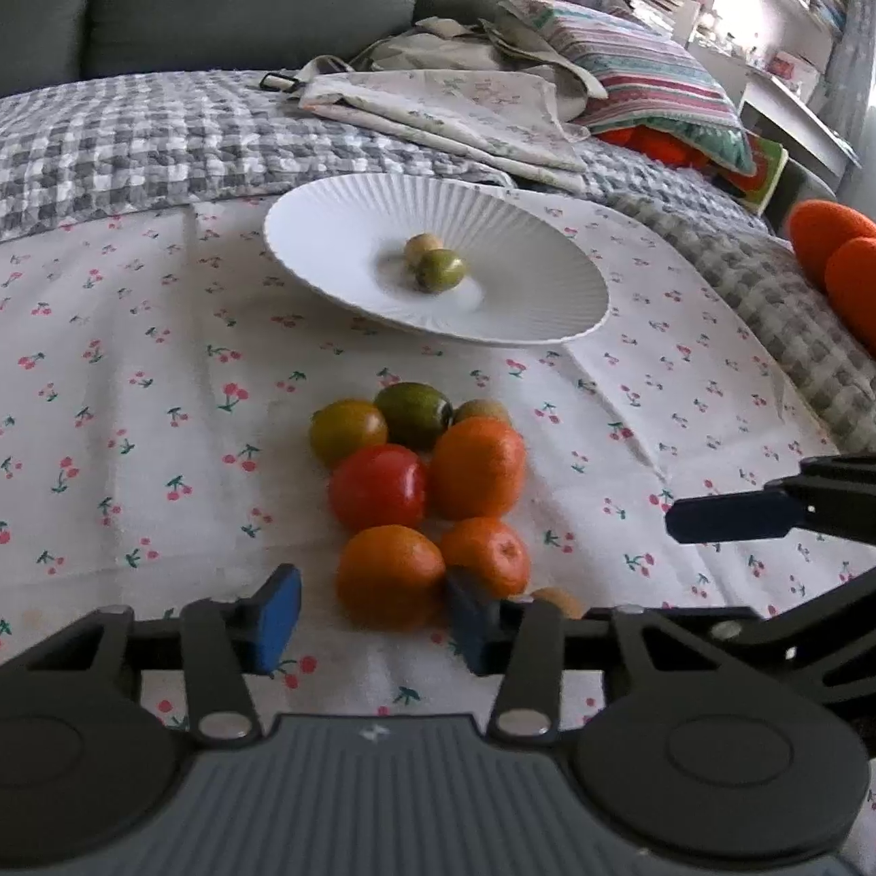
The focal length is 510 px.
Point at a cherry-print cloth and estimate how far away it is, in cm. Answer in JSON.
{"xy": [72, 419], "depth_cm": 21.0}
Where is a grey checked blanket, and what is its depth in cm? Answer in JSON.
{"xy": [38, 160], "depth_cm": 29.5}
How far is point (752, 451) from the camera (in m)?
0.255
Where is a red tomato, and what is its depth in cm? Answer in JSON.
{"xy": [378, 486], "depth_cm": 18.1}
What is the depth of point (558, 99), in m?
0.503
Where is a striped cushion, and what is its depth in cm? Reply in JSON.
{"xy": [653, 81], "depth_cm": 47.6}
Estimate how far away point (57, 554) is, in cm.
16.8
